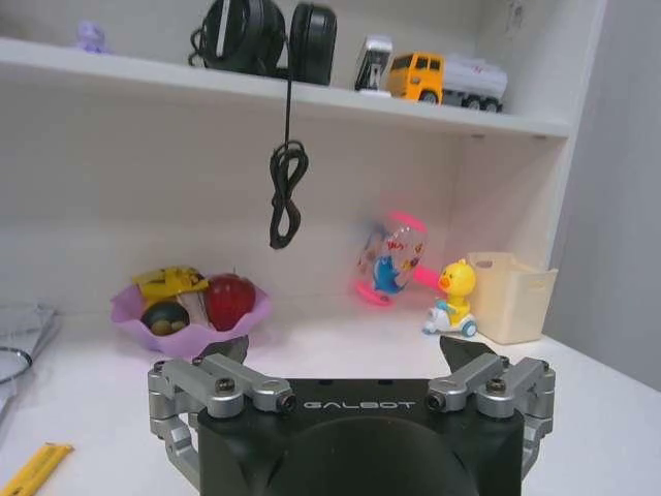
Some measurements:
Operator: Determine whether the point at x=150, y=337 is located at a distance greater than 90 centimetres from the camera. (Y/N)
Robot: N
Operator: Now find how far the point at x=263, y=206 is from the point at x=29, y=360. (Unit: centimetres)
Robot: Roughly 39.5 centimetres in a straight line.
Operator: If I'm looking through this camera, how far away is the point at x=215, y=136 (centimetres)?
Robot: It's 64.2 centimetres away.
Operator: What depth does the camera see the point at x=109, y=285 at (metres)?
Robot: Maybe 0.643 metres.
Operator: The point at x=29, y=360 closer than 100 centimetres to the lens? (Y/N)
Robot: Y
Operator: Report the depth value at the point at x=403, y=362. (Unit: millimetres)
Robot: Looks like 565 millimetres.
